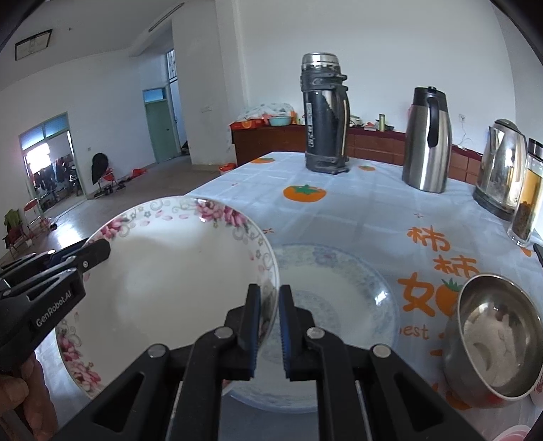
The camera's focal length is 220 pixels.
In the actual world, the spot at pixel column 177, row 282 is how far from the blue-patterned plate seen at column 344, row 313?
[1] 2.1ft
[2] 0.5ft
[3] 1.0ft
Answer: [2] 0.5ft
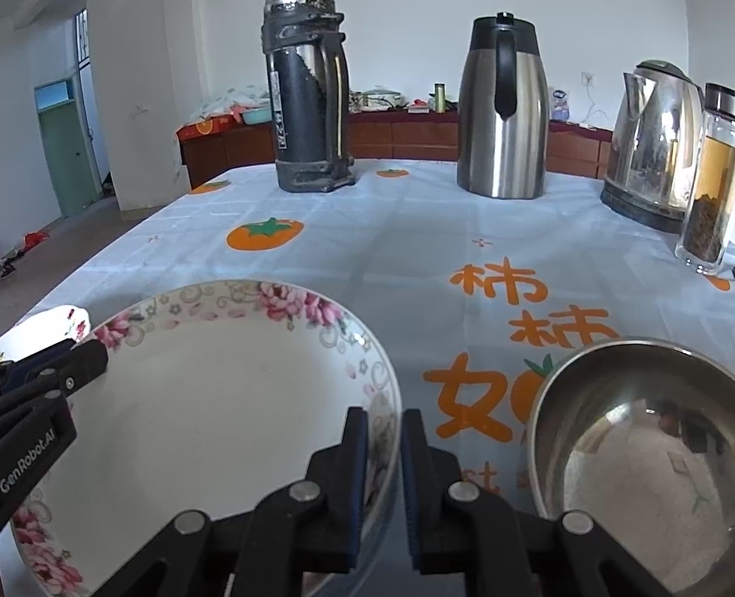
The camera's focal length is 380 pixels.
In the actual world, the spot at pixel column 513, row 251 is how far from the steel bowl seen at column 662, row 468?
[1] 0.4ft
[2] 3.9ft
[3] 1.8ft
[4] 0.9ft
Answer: [4] 0.9ft
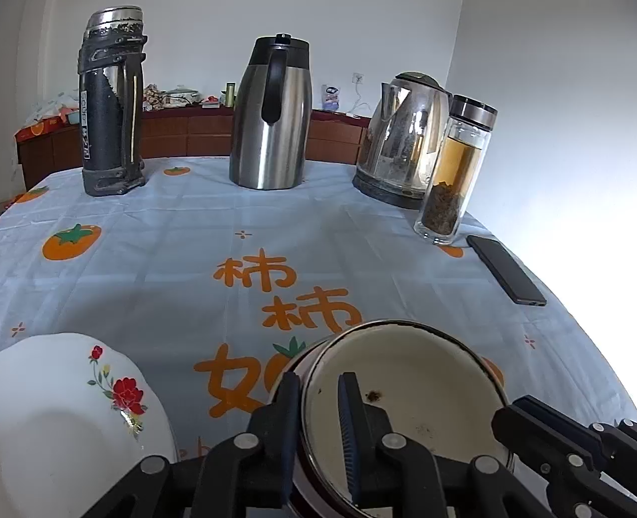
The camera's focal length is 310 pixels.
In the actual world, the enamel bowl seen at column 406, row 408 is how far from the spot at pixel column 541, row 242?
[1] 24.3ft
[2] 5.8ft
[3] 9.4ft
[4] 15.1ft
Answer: [2] 5.8ft
